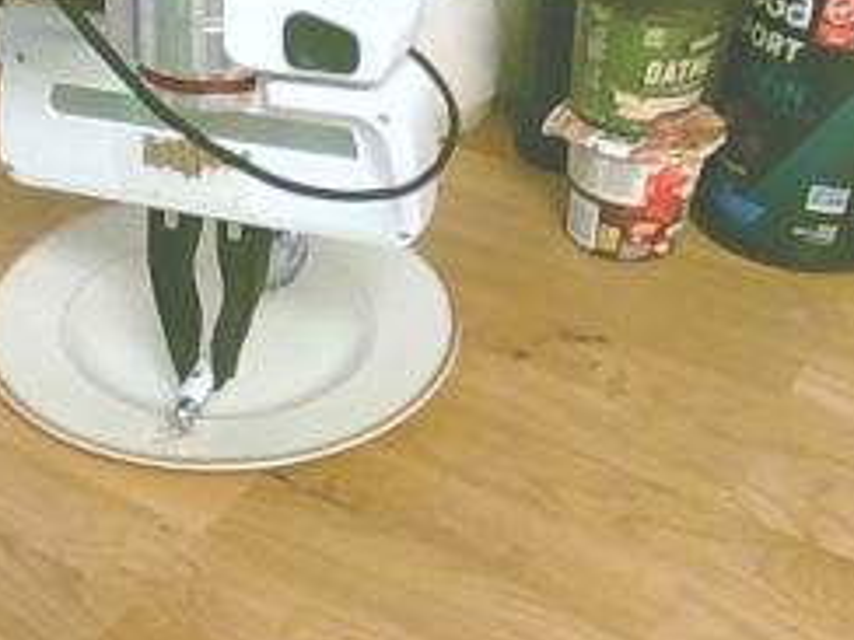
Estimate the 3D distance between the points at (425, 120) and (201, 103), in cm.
9.5
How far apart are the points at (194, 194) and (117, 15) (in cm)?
8.9
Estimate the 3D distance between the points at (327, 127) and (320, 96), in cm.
2.2
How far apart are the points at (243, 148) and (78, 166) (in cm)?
8.1
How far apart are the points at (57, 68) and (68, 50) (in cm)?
1.1
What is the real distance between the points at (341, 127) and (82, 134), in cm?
12.0
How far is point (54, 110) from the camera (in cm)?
61.2
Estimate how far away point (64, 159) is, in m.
0.62
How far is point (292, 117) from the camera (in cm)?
57.7
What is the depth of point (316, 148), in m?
0.58
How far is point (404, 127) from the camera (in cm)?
55.3
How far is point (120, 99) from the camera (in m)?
0.60
